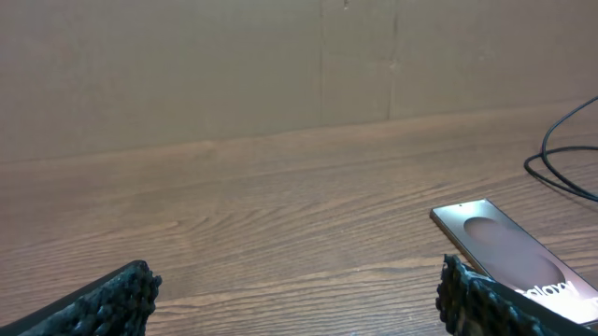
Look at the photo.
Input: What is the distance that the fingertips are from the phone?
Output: Roughly 305 mm.
